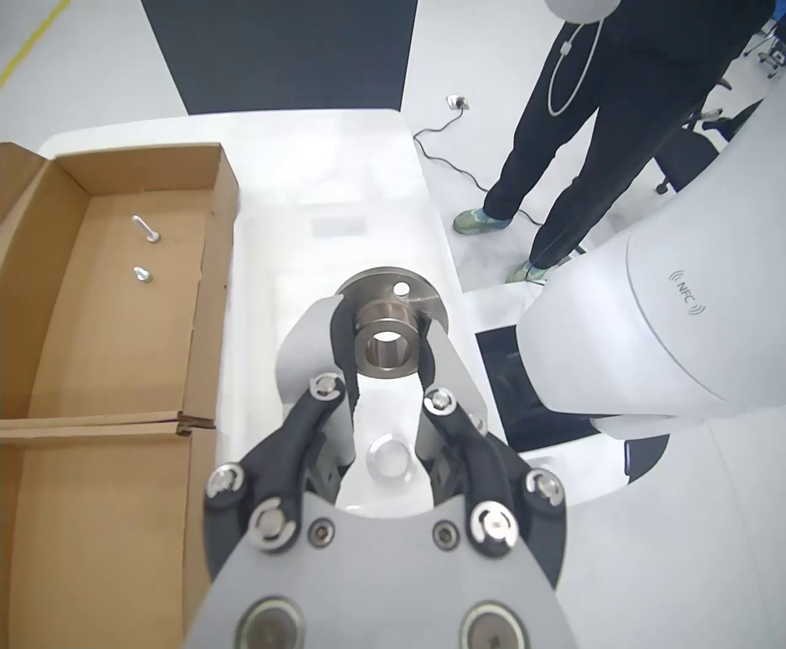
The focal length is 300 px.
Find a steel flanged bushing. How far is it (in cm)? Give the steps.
Pixel: (391, 303)
Edges: (382, 267), (410, 374)
Size in the image = √((410 − 382)² + (374 − 267)²) = 111 px
Physical size ≈ 5.0 cm
Depth = focal length × physical size ÷ size in the image = 300 × 5.0 ÷ 111 = 13.5 cm
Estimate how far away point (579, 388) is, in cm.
33.3
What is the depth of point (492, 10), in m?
2.41
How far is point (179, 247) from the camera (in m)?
0.36
